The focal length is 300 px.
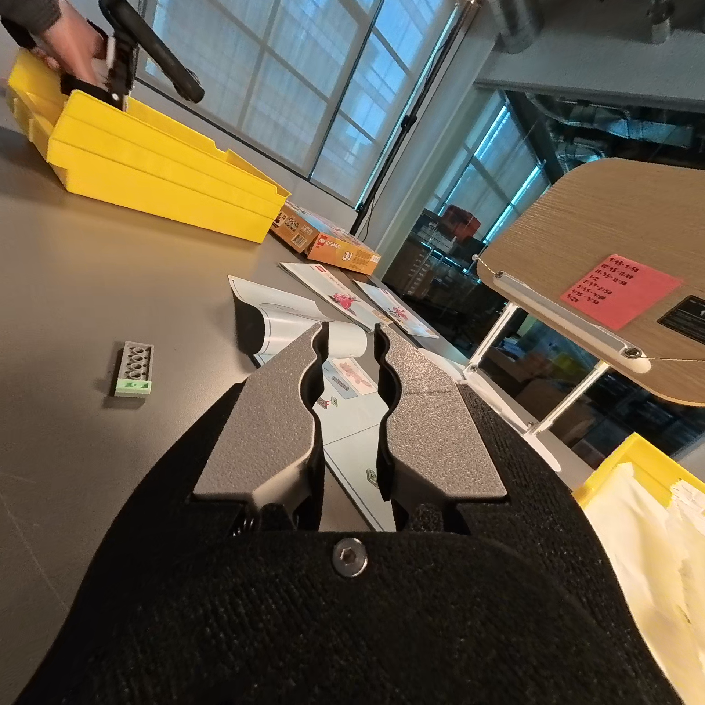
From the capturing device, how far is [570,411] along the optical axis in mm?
2380

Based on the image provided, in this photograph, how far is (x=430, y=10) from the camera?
2.77 meters

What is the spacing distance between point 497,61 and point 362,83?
4.322 feet

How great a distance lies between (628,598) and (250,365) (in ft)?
0.90

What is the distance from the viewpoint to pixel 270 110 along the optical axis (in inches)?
103.89

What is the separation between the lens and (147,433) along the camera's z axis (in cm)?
15.9

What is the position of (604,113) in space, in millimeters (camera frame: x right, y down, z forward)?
(2427, -2304, 2848)

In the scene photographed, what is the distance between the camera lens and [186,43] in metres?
2.15

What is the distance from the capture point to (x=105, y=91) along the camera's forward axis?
37.3cm

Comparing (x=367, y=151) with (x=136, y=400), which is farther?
(x=367, y=151)

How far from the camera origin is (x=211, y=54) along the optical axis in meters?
2.25

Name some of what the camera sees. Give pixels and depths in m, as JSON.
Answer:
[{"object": "open booklet", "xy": [290, 324], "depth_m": 0.274}, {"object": "grey table", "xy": [95, 286], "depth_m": 0.231}, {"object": "stacked yellow bins", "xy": [152, 172], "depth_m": 0.359}, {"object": "wooden tabletop", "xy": [610, 248], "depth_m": 0.374}, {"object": "orange box", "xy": [335, 248], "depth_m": 0.653}]

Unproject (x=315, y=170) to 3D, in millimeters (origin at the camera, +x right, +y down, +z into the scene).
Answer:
(-395, -1942, 3164)

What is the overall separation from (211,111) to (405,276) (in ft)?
8.68

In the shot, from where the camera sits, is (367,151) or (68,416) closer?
(68,416)

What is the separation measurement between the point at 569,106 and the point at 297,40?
9.046 feet

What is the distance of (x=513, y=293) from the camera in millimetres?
417

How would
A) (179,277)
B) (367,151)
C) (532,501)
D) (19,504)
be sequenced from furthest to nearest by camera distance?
(367,151), (179,277), (19,504), (532,501)
